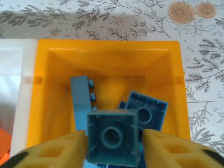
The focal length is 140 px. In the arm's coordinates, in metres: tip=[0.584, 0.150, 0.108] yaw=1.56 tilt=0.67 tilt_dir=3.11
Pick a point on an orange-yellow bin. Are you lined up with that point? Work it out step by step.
Orange-yellow bin: at (105, 47)
Going straight down, the gripper lands at: (114, 136)
Error right in the image: about -0.007 m
Error up in the image: about 0.069 m
Image right, in the arm's axes = (cos(yaw), sin(yaw)) = (cos(1.56), sin(1.56)) = (0.011, 1.000)
Image up, in the arm's axes = (-sin(yaw), cos(yaw)) = (-1.000, 0.011)
Move = error right * image right + error up * image up = -0.007 * (0.011, 1.000) + 0.069 * (-1.000, 0.011) = (-0.069, -0.006) m
Goal = tip + move = (0.584, 0.150) + (-0.069, -0.006) = (0.515, 0.144) m
Distance to move = sqrt((-0.069)^2 + (-0.006)^2) = 0.069 m
Lined up (within 0.02 m)? 0.069 >= 0.02, so no
